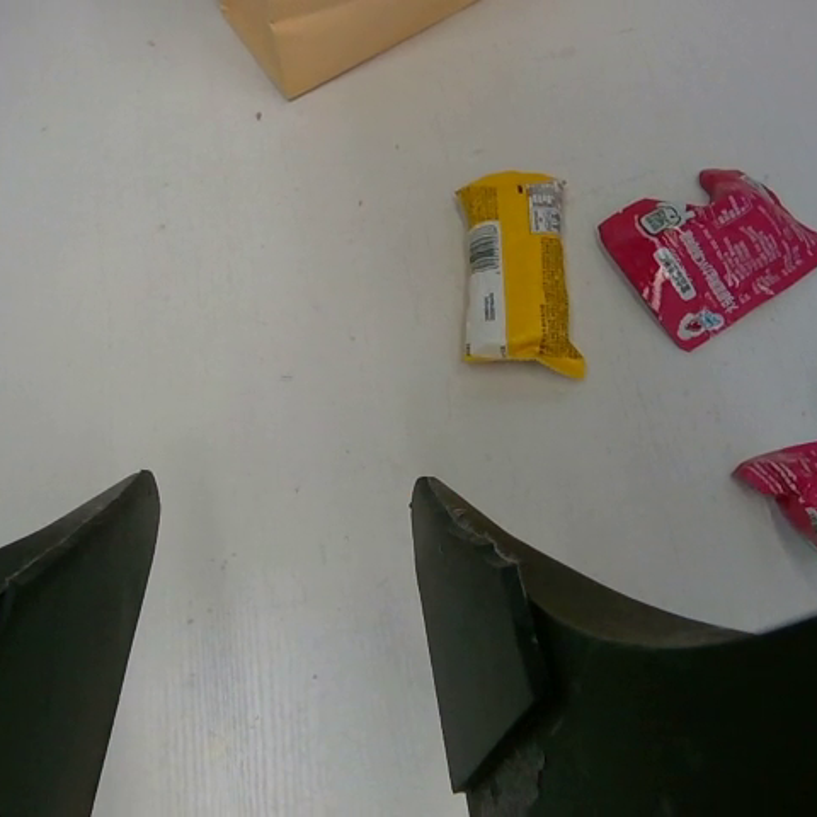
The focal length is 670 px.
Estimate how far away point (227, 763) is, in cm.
32.6
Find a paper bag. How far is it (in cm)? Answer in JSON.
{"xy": [305, 41], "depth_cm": 42.2}
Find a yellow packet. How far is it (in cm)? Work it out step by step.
Position in the image: (518, 293)
Edge pixels: (468, 279), (563, 274)
Span in the image = √((563 − 468)² + (279 − 274)²) = 95 px
Actual span ≈ 5.1 cm
Distance from the camera = focal length × actual span ÷ span in the image = 670 × 5.1 ÷ 95 = 36.0 cm
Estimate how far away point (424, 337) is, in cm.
38.5
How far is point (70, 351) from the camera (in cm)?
42.2
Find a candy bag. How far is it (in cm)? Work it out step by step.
Position in the image: (703, 264)
Edge pixels: (638, 292), (778, 200)
Span in the image = √((778 − 638)² + (292 − 200)²) = 168 px
Actual span ≈ 9.2 cm
Distance from the camera = focal length × actual span ÷ span in the image = 670 × 9.2 ÷ 168 = 36.7 cm
